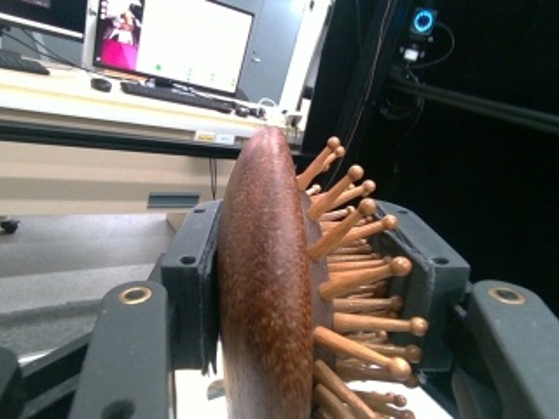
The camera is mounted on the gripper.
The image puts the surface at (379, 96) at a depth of 135.8 cm.
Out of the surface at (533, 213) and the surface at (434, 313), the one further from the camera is the surface at (533, 213).
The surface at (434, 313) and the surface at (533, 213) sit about 119.9 cm from each other.
